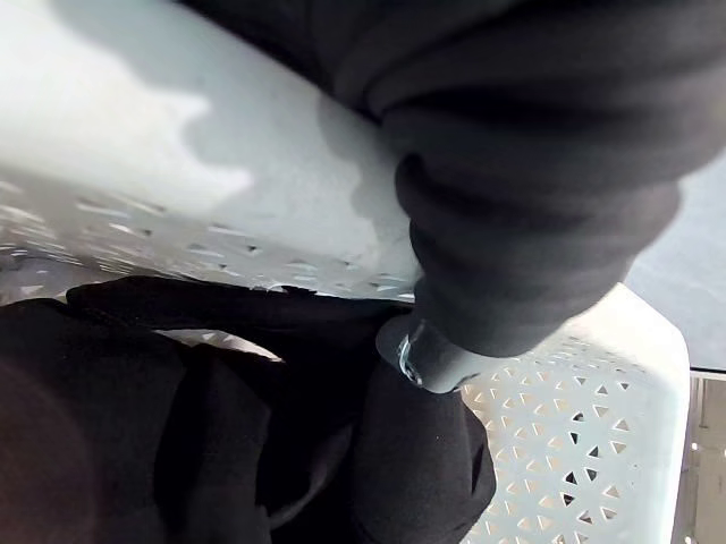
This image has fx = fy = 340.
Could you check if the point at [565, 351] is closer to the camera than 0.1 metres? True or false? false
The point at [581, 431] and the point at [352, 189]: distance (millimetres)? Straight line: 165 millimetres.
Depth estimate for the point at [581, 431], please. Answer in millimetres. Depth: 160 millimetres.
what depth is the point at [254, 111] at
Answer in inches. It's 2.1 inches away.
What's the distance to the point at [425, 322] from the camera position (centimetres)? About 8.1 centimetres.
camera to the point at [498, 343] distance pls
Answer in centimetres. Maybe 7.4 centimetres.
